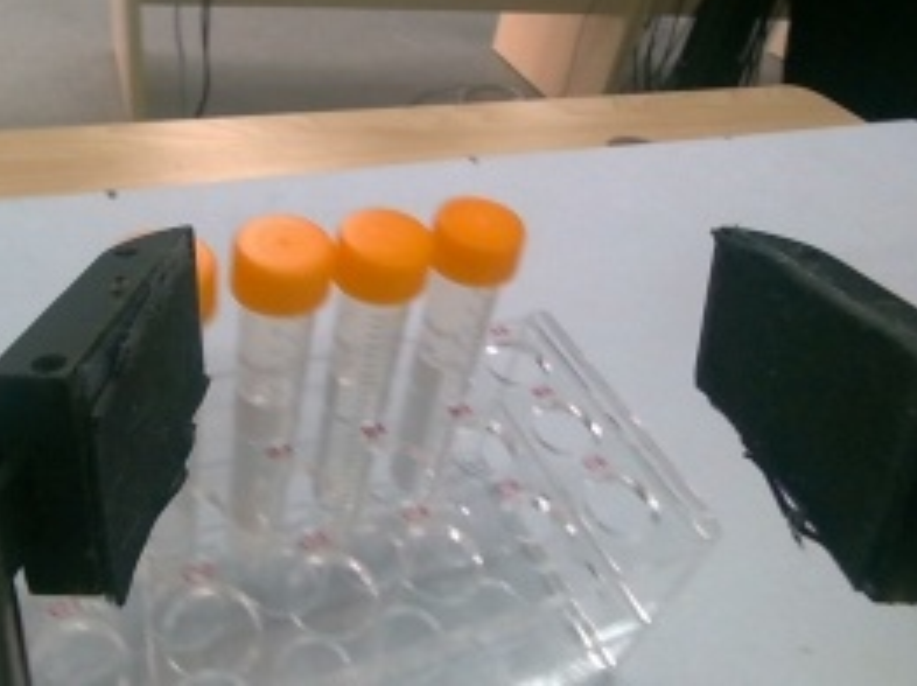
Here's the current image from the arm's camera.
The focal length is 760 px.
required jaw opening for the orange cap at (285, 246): 1.9 centimeters.
